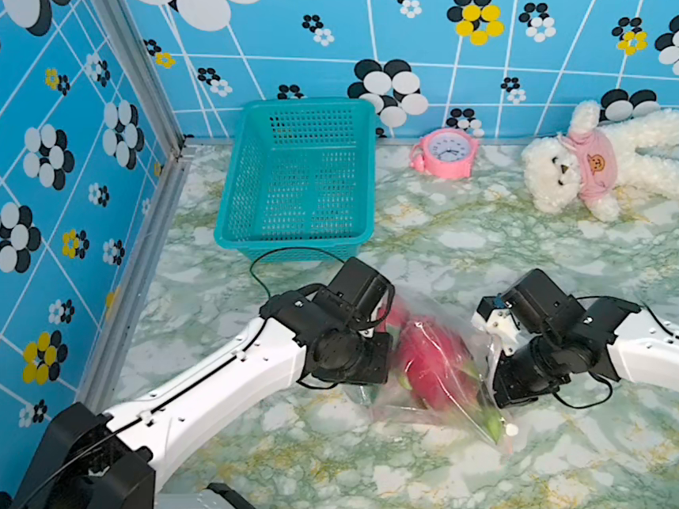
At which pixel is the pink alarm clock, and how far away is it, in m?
(445, 153), 1.178 m
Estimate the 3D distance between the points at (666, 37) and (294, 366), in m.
0.90
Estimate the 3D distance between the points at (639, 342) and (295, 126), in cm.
81.2
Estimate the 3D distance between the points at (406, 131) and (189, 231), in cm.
48.2
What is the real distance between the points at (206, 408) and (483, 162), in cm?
81.5
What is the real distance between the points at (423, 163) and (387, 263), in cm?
23.9
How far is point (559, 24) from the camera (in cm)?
106.6
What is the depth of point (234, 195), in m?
1.04
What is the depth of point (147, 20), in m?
1.05
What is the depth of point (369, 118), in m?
1.13
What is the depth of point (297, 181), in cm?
115.9
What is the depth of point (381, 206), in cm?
112.7
